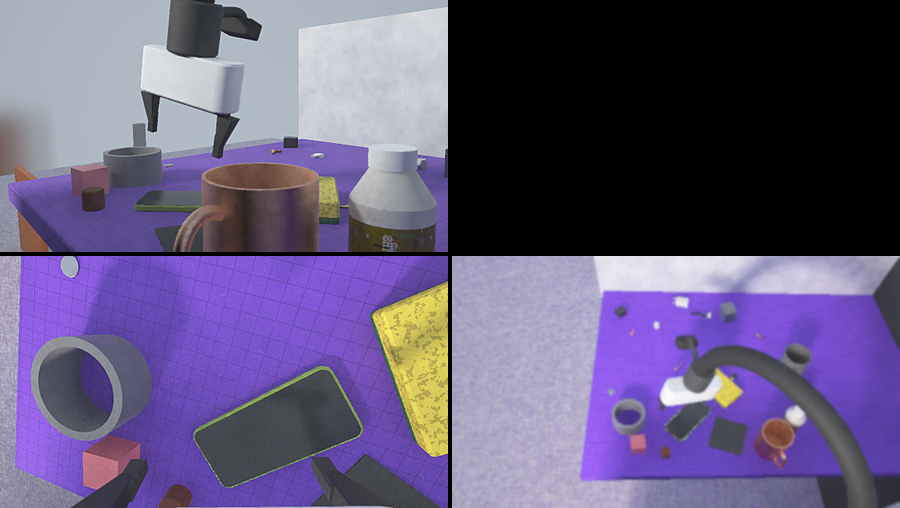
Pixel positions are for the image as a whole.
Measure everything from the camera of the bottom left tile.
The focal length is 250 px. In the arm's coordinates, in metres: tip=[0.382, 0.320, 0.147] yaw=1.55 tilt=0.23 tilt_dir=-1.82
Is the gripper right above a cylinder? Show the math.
Cylinder: at (176, 497)
Going straight down, the gripper lands at: (245, 423)
Gap right in the image: about -0.066 m
Gap up in the image: about -0.079 m
Image right, in the arm's axes = (cos(yaw), sin(yaw)) = (cos(1.55), sin(1.55)) = (0.021, 1.000)
Image up, in the arm's axes = (-sin(yaw), cos(yaw)) = (-1.000, 0.021)
Move = gap right * image right + gap up * image up = -0.066 * (0.021, 1.000) + (-0.079) * (-1.000, 0.021) = (0.078, -0.068) m
New position = tip + move = (0.382, 0.320) + (0.078, -0.068) = (0.460, 0.252) m
Length of the move = sqrt(0.078^2 + (-0.068)^2) = 0.103 m
Lined up (within 0.02 m)? 0.103 >= 0.02, so no
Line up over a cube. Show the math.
Cube: at (107, 460)
Going straight down, the gripper lands at: (245, 423)
Gap right in the image: about -0.125 m
Gap up in the image: about -0.035 m
Image right, in the arm's axes = (cos(yaw), sin(yaw)) = (cos(1.55), sin(1.55)) = (0.021, 1.000)
Image up, in the arm's axes = (-sin(yaw), cos(yaw)) = (-1.000, 0.021)
Move = gap right * image right + gap up * image up = -0.125 * (0.021, 1.000) + (-0.035) * (-1.000, 0.021) = (0.032, -0.126) m
New position = tip + move = (0.382, 0.320) + (0.032, -0.126) = (0.414, 0.194) m
Length of the move = sqrt(0.032^2 + (-0.126)^2) = 0.130 m
Already lined up (within 0.02 m)? 0.130 >= 0.02, so no
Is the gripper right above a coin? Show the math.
Coin: at (70, 266)
Going straight down, the gripper lands at: (245, 423)
Gap right in the image: about -0.170 m
Gap up in the image: about 0.145 m
Image right, in the arm's axes = (cos(yaw), sin(yaw)) = (cos(1.55), sin(1.55)) = (0.021, 1.000)
Image up, in the arm's axes = (-sin(yaw), cos(yaw)) = (-1.000, 0.021)
Move = gap right * image right + gap up * image up = -0.170 * (0.021, 1.000) + 0.145 * (-1.000, 0.021) = (-0.149, -0.167) m
New position = tip + move = (0.382, 0.320) + (-0.149, -0.167) = (0.233, 0.153) m
Length of the move = sqrt((-0.149)^2 + (-0.167)^2) = 0.224 m
Lined up (within 0.02 m)? 0.224 >= 0.02, so no
